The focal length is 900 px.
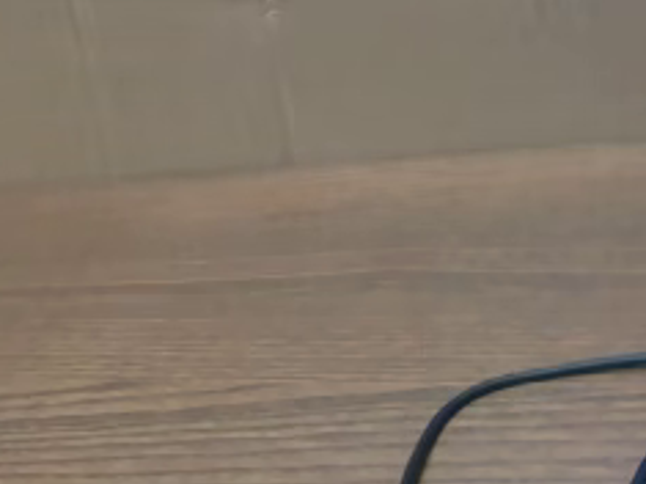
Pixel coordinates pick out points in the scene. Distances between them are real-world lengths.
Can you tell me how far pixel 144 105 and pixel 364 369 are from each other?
315 mm

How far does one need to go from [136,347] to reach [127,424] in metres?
0.07

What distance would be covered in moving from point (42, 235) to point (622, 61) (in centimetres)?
40.3

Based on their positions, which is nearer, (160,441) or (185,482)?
(185,482)

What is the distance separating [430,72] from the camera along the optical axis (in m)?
0.61

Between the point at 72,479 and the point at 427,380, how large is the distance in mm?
166

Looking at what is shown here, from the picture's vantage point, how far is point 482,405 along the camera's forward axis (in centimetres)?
40.0

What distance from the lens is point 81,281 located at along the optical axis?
552 millimetres

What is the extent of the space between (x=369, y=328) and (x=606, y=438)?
130mm

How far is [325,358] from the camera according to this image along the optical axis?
445 millimetres

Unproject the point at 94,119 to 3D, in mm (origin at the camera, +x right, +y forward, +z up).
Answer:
(-177, 667, 94)

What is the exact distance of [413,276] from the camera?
1.640 ft

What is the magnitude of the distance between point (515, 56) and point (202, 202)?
232 mm

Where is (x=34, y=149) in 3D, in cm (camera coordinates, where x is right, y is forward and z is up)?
(-23.3, 68.9, 7.4)

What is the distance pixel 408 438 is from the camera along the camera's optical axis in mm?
386

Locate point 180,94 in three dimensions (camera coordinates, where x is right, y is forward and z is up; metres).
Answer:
(-0.107, 0.646, 0.109)

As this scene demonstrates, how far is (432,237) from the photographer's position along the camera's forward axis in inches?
21.04

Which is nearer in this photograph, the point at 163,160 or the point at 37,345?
the point at 37,345

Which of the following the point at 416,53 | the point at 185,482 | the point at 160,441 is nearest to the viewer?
the point at 185,482

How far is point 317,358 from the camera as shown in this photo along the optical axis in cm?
44.6

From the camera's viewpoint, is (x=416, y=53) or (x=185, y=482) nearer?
(x=185, y=482)

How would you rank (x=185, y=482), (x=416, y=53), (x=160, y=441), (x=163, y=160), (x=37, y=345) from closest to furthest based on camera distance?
(x=185, y=482) → (x=160, y=441) → (x=37, y=345) → (x=416, y=53) → (x=163, y=160)

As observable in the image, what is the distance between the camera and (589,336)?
0.43 meters
